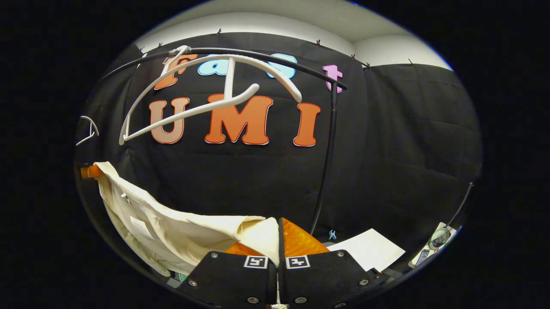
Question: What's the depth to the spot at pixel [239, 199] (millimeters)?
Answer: 878 millimeters

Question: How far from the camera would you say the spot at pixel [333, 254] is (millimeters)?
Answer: 62 millimeters

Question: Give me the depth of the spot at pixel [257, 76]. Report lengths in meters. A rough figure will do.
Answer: 0.74 meters

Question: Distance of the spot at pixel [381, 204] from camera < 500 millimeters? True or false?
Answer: False

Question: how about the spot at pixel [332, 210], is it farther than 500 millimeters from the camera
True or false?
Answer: True

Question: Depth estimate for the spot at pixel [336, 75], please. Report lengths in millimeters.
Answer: 858 millimeters

